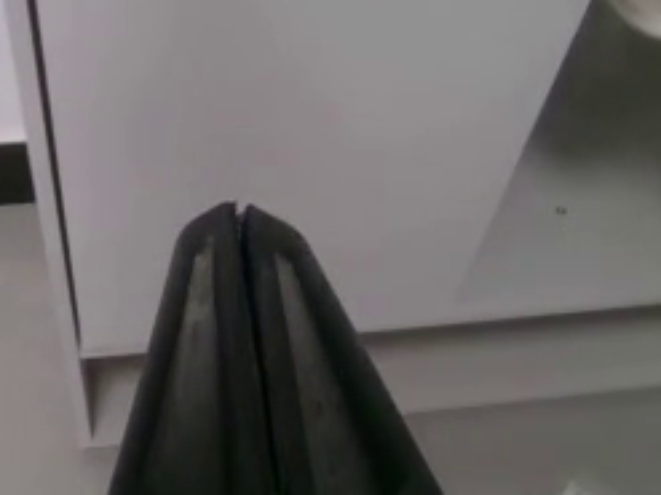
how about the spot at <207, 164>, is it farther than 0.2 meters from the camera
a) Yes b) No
a) Yes
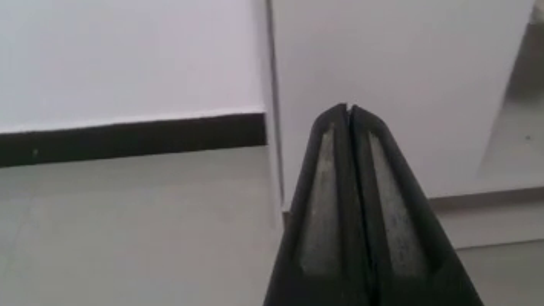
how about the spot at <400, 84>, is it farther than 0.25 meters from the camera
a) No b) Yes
b) Yes
